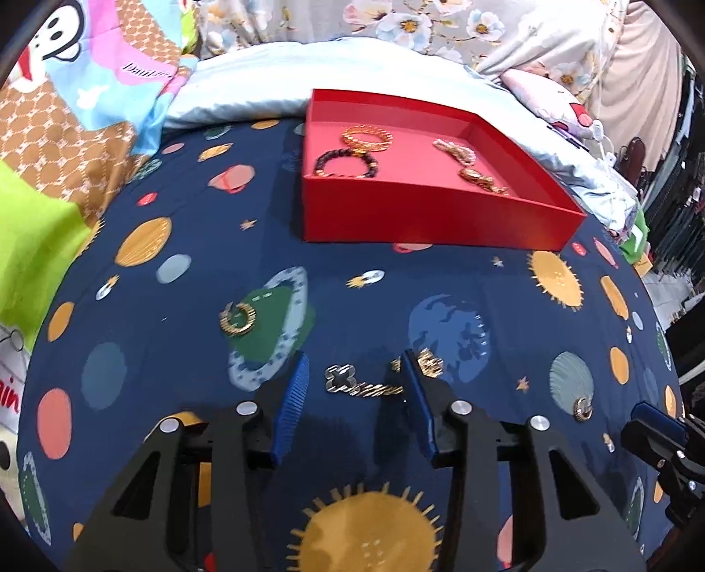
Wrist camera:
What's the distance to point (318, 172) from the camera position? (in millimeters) Close to 216 mm.
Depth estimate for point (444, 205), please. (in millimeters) That's 155 mm.
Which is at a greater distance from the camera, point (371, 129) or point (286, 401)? Looks like point (371, 129).
